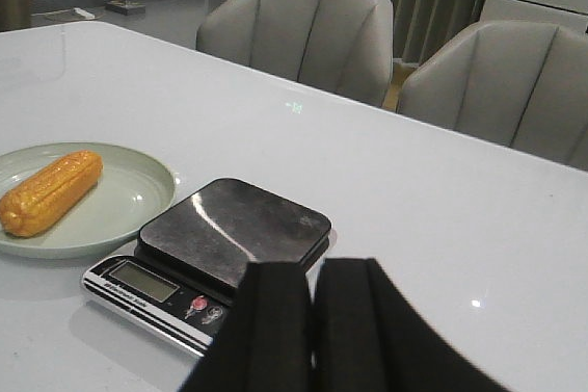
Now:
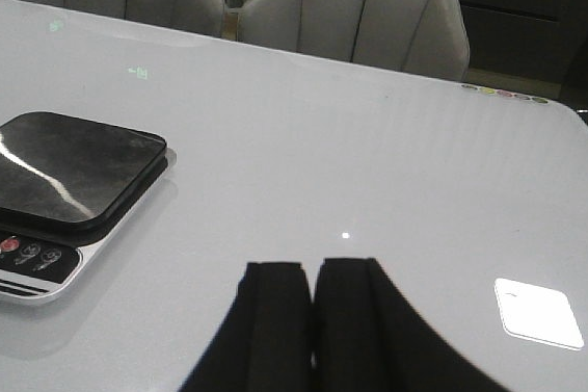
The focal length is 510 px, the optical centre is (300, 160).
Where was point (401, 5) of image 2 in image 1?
[577, 92]
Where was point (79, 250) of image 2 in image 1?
hidden
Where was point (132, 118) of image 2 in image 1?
[300, 187]
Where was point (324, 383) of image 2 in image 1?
on the gripper
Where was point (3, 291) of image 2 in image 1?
[193, 346]
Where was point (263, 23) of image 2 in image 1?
[426, 95]
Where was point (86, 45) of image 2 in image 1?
[267, 108]
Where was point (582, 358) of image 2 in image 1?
out of view
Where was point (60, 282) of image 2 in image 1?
hidden
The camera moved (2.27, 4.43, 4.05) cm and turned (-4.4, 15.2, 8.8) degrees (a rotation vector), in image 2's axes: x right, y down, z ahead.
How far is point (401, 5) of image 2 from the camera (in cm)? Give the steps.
Same point in image 1: (577, 92)
Lens distortion: small
With the camera's turn undone = (577, 92) rotated by (4.4, -15.2, -8.8) degrees = (409, 31)
Shift in y = 31 - 5 = 26 px
Pixels from centre = 31 - 160 = -129 px
Depth = (focal length × move down - pixels from centre × move ahead) / shift = (510 × 4.43 - (-129) × 4.05) / 26 = (2259.3 - (-522.45)) / 26 = 2781.75 / 26 = 107.0 cm
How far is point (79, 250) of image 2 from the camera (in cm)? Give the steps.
Same point in image 1: hidden, so can't triangulate
Estimated depth ≈ 33.3 cm
